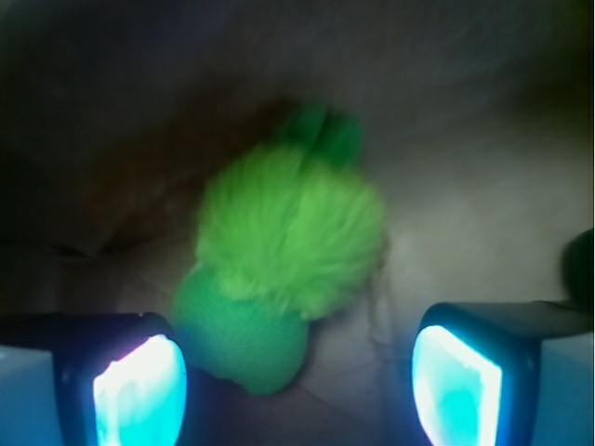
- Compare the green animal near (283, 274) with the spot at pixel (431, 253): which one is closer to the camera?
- The green animal near (283, 274)
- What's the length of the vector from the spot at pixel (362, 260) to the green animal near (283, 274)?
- Around 1.8 cm
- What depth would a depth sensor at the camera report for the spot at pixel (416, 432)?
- Around 8.3 cm
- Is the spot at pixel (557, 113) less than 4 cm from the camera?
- Nope
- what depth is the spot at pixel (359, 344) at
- Around 9.1 cm
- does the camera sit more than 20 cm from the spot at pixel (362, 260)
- Nope
